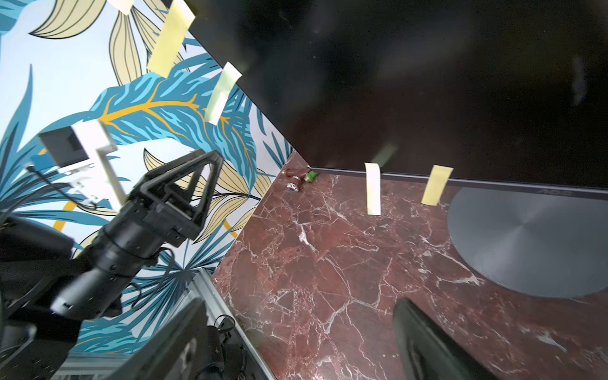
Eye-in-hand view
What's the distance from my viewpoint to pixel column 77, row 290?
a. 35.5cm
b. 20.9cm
b
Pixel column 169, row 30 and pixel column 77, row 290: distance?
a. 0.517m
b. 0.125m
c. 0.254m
c
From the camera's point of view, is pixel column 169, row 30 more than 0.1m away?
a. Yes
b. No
a
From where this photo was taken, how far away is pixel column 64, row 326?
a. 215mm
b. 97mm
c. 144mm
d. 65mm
a
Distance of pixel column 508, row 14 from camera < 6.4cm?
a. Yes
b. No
b
